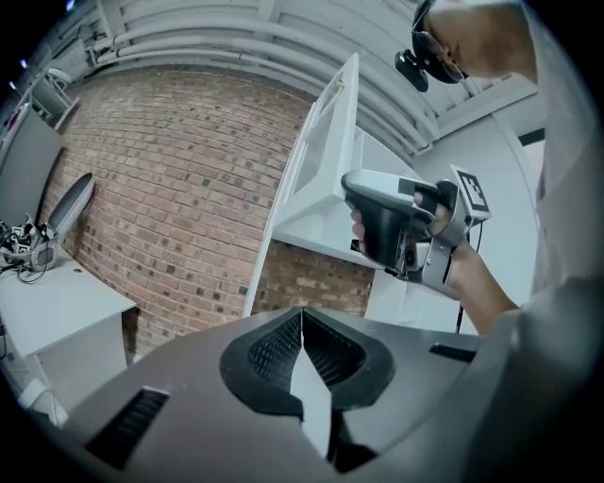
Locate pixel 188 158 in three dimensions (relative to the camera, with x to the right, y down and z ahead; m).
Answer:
(-0.624, -0.444, 0.604)

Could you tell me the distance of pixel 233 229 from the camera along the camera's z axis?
67.2cm

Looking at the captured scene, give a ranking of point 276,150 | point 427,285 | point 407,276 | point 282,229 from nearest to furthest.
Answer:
point 427,285 < point 407,276 < point 282,229 < point 276,150

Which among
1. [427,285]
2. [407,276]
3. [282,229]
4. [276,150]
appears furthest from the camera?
[276,150]

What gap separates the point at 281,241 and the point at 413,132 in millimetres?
1517

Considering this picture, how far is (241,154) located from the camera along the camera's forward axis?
708mm

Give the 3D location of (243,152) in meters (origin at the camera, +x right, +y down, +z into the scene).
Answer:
(-0.328, -0.493, 0.714)

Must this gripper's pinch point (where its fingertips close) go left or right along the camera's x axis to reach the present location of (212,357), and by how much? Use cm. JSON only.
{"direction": "left", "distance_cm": 4.6}

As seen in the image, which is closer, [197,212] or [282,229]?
[282,229]

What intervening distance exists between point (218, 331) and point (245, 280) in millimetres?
668

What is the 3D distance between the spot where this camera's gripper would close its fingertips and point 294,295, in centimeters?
69.3

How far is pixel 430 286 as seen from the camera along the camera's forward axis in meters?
0.112

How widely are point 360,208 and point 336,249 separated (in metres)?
0.351

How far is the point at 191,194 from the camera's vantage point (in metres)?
0.607

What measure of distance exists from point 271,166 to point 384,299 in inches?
39.50

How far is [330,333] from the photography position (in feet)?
0.244

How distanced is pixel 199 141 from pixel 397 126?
1632 millimetres

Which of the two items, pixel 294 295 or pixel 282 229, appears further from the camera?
pixel 294 295

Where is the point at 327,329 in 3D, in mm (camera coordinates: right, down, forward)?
(16, 56, 78)

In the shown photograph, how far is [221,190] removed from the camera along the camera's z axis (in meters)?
0.663

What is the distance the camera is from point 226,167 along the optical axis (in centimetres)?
67.9

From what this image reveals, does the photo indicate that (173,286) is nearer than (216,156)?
Yes

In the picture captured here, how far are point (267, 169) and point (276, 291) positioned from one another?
676mm

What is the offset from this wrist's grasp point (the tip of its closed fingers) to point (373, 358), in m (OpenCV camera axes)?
(0.022, -0.003, -0.065)

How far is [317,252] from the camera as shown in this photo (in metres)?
0.796

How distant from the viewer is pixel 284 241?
2.160 feet

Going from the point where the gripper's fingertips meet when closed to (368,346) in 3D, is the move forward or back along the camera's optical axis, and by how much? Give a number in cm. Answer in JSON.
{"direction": "back", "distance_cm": 5.7}
